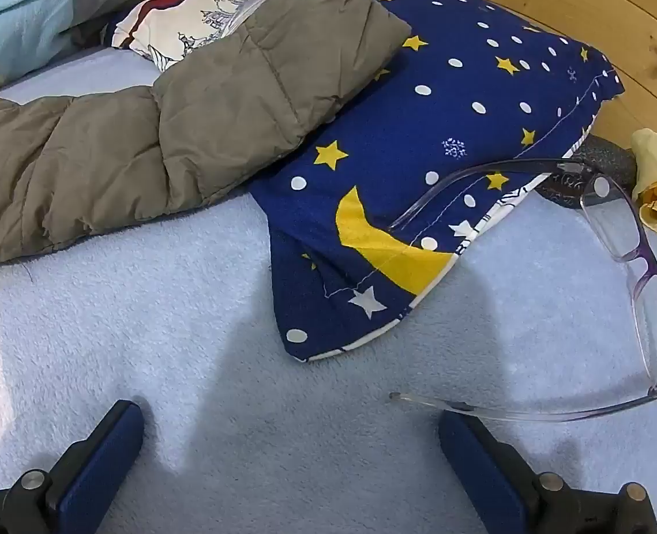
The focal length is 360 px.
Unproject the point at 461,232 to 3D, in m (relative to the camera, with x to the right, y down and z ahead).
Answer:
(0.052, -0.014, 0.131)

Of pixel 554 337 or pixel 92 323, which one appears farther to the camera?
pixel 554 337

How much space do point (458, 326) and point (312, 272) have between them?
5.6 centimetres

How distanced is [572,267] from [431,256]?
0.088 metres

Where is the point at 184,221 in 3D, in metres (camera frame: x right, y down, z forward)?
(-0.059, -0.020, 0.138)

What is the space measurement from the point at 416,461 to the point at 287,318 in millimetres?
60

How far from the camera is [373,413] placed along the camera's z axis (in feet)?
0.320

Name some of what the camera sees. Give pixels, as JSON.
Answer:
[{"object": "star-and-moon pillow", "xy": [460, 94]}]

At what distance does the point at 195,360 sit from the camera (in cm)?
10.0

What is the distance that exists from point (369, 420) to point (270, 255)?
0.228ft

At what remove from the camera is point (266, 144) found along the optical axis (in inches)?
5.29

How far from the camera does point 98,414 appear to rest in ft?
0.265

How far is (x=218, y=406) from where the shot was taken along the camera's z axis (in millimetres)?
92

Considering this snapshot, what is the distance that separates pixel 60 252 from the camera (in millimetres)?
115

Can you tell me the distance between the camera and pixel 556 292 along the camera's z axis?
13.7cm

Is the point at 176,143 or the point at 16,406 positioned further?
the point at 176,143

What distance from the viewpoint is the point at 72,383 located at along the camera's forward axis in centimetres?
8.4
